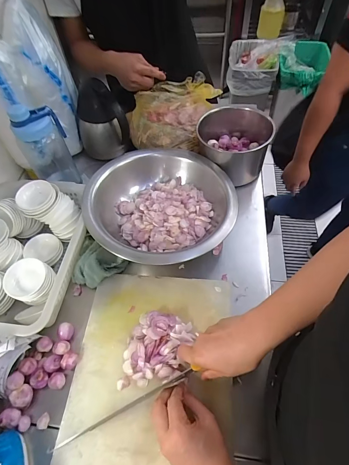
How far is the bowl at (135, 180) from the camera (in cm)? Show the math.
Edge pixels: (81, 206), (238, 206)
Real size ≈ 33.7 cm
Size in pixels = 238 − 81 = 157 px
Focal length ≈ 280 px
Depth = focal length × real size / size in pixels = 280 × 33.7 / 157 = 60.1 cm
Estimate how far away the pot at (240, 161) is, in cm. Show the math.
Edge pixels: (236, 105), (236, 187)
Real size ≈ 20.3 cm
Size in pixels = 187 − 105 = 82 px
Depth = focal length × real size / size in pixels = 280 × 20.3 / 82 = 69.3 cm
